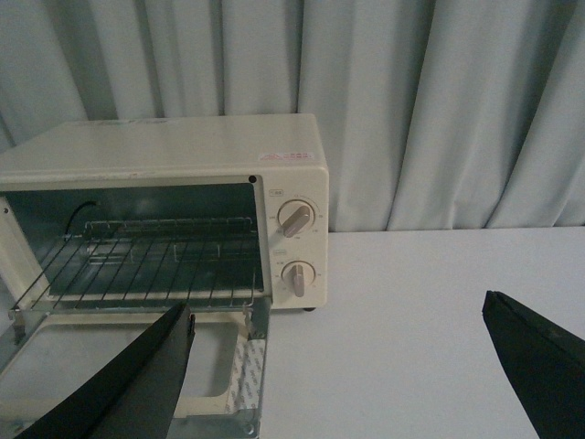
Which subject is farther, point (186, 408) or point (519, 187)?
point (519, 187)

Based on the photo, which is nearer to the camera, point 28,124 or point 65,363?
point 65,363

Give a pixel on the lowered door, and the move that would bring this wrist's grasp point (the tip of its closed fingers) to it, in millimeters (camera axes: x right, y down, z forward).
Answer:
(120,367), offset (-43, 7, -27)

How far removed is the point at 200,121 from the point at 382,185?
0.937 ft

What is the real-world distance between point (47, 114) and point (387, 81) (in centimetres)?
46.3

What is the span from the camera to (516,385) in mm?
88

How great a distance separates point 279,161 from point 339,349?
0.222m

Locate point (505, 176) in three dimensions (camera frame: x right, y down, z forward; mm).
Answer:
(330, -73, 559)

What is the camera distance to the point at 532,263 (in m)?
0.536

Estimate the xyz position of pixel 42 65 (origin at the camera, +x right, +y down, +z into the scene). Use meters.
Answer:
(-0.320, -0.203, 0.460)

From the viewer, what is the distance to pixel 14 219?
0.381 m

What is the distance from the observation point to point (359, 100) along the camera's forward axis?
1.604 feet

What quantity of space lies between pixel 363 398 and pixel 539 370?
31.5cm

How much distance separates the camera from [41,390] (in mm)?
370

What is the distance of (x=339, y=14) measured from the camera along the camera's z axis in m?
0.430

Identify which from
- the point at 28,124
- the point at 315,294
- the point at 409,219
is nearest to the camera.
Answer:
the point at 315,294

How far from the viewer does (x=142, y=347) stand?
0.079 meters

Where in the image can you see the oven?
(183, 155)

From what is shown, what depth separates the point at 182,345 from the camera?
9.3 centimetres
